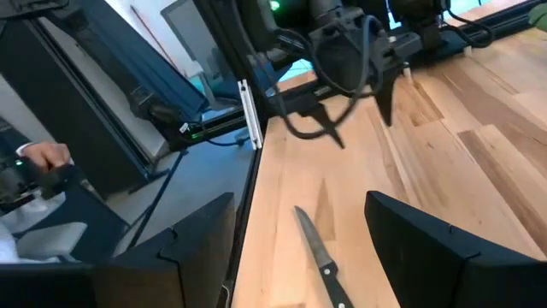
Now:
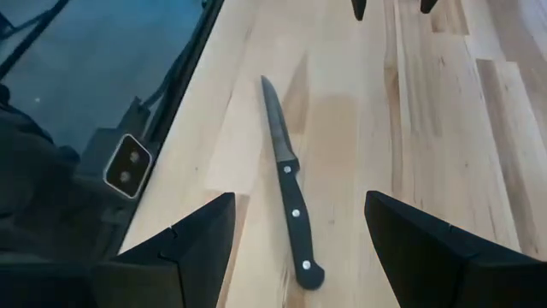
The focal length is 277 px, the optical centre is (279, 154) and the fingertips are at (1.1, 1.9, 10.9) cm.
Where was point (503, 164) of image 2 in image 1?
[517, 212]
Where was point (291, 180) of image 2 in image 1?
[332, 280]
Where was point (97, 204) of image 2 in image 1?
out of view
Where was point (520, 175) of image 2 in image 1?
[538, 218]
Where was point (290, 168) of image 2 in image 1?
[329, 270]
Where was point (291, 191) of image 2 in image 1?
[334, 288]
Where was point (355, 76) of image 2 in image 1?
[364, 181]
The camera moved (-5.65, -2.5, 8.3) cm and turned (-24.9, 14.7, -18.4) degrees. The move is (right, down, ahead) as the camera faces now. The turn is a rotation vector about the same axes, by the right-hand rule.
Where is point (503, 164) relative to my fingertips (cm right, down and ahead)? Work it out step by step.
Same point in image 1: (517, 212)
Lens distortion: small
Without the rotation = (517, 212) rotated by (24.9, -14.7, 18.4) degrees = (402, 141)
Disparity in x = 402 - 503 = -101 px
Pixels from centre = 402 - 279 = 123 px
Depth = (focal length * move right - pixels from centre * move ahead) / disparity = (277 * (-5.65) - 123 * 8.3) / (-101) = (-1565.05 - 1020.9) / (-101) = -2585.95 / (-101) = 25.6 cm
Right of the camera ≈ 21.0 cm
Down from the camera ≈ 0.9 cm
From the fingertips = (right, down, depth) - fingertips = (21.0, 0.9, 25.6) - (1.1, 1.9, 10.9) = (19.9, -1.0, 14.7) cm
Between the fingers? no
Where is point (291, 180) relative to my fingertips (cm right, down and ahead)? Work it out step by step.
Same point in image 1: (332, 280)
Lens distortion: small
Without the rotation = (332, 280) rotated by (24.9, -14.7, 18.4) degrees = (239, 151)
Disparity in x = 239 - 291 = -52 px
Pixels from centre = 239 - 279 = -40 px
Depth = (focal length * move right - pixels from centre * move ahead) / disparity = (277 * (-5.65) - (-40) * 8.3) / (-52) = (-1565.05 - (-332)) / (-52) = -1233.05 / (-52) = 23.7 cm
Right of the camera = (x - centre x) * depth / focal length = (291 - 279) * 23.7 / 277 = 1.0 cm
Down from the camera = (y - centre y) * depth / focal length = (180 - 154) * 23.7 / 277 = 2.2 cm
From the fingertips = (right, down, depth) - fingertips = (1.0, 2.2, 23.7) - (1.1, 1.9, 10.9) = (-0.1, 0.3, 12.8) cm
Between the fingers? no
